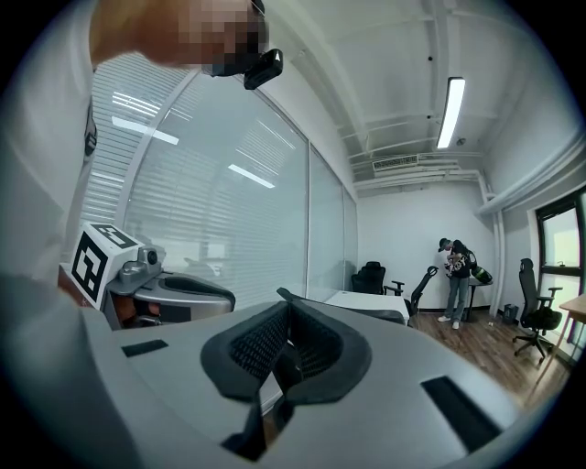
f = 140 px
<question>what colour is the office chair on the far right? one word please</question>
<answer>black</answer>
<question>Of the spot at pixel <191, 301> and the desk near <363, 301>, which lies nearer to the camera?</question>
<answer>spot at pixel <191, 301></answer>
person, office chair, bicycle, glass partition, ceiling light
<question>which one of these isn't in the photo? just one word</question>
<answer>bicycle</answer>
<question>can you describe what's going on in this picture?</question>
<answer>it's a fisheye view of an office-like room with white walls, a wooden-look floor and frosted glass panels with blinds along the left. a grey gripper with black ribbed fingers fills the foreground, and someone in a white top leans in at the left near a cube with a black and white marker pattern. further back, there are office chairs, tables and a person in a dark cap standing near the far wall.</answer>
